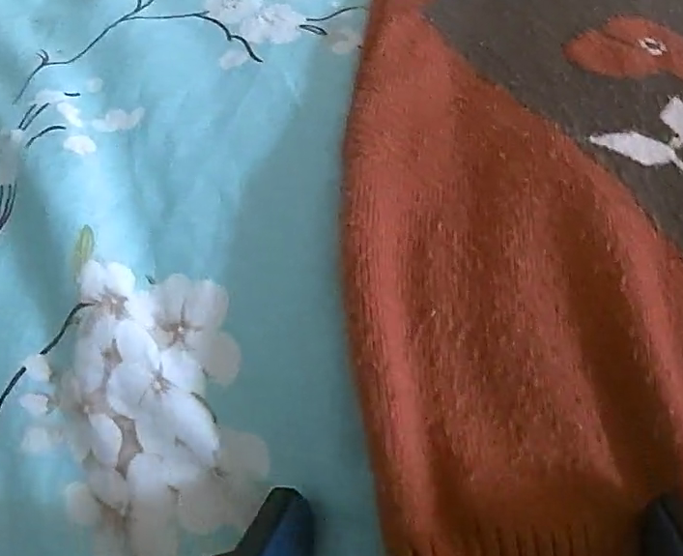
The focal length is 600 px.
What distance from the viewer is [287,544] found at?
0.098 metres

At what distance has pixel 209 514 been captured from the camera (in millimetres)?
112

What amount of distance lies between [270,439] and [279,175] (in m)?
0.074

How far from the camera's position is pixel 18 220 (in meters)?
0.161

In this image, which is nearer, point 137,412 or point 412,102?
point 137,412

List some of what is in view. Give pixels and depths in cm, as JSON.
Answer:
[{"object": "bedsheet", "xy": [8, 200], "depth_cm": 16.7}]

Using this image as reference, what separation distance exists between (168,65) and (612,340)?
171mm

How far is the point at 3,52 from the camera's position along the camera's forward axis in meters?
0.221

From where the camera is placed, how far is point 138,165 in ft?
0.554

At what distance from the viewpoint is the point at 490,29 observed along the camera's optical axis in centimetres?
19.0

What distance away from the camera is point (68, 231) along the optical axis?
15.5 centimetres

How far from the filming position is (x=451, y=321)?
124mm

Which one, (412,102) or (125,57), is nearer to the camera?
(412,102)

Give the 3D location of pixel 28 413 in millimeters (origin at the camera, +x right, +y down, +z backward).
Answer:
(-76, 29, -126)

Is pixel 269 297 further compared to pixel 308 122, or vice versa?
pixel 308 122

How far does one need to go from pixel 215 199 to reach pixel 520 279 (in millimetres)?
83

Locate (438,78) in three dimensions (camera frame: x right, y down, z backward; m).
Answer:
(0.027, -0.060, -0.172)

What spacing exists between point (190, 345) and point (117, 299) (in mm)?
25
